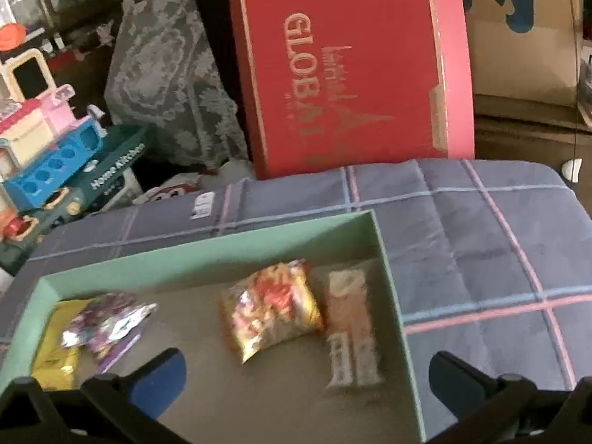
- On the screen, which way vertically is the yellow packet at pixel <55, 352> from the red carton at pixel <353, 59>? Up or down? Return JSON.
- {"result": "down"}
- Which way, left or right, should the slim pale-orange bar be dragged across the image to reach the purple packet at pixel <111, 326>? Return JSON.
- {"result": "left"}
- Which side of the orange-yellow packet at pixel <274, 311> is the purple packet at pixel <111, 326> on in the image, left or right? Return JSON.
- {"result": "left"}
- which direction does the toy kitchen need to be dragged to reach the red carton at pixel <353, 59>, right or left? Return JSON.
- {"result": "right"}
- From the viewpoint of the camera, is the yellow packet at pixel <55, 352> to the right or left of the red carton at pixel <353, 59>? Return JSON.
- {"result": "left"}
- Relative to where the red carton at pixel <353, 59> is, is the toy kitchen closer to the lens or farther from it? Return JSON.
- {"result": "farther"}
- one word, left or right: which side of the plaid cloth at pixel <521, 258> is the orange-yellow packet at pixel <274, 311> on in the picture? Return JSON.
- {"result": "left"}
